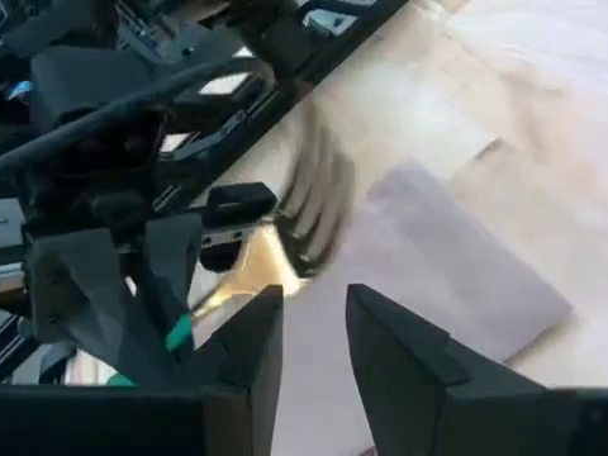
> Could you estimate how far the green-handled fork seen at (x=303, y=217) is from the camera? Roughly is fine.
Somewhere near 0.29m.
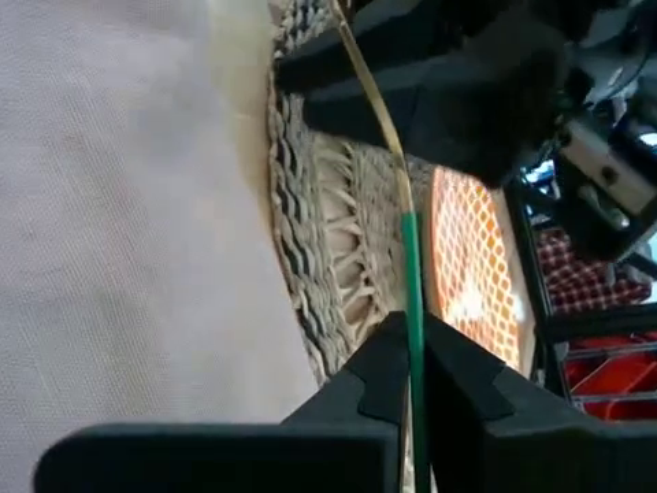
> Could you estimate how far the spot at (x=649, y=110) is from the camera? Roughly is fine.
Somewhere near 0.15m.
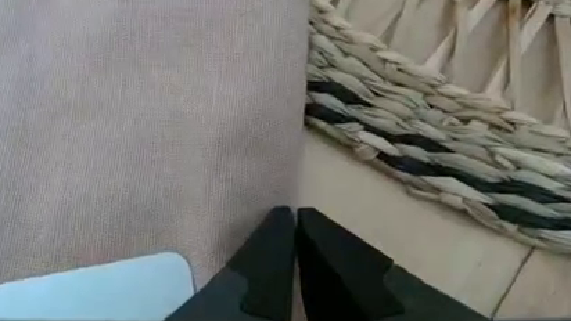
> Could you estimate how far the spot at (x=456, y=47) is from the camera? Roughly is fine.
Somewhere near 0.13m.
